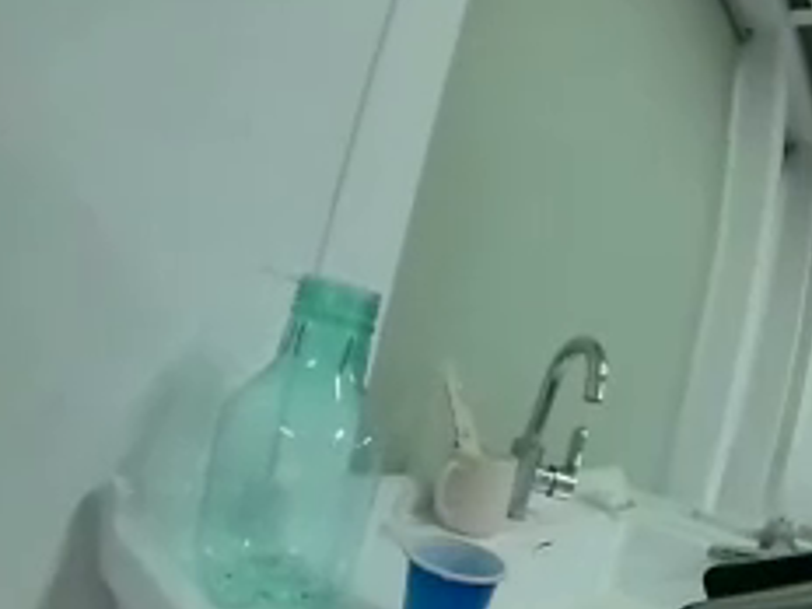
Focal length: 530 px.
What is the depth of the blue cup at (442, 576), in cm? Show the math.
Physical size ≈ 6.3 cm
Edge pixels: (406, 574), (500, 581)
Size in pixels = √((500 − 406)² + (581 − 574)²) = 94 px
Depth = focal length × physical size ÷ size in pixels = 530 × 6.3 ÷ 94 = 35.5 cm
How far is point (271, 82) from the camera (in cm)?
42.3
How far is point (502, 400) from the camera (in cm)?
94.9
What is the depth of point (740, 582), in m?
0.27
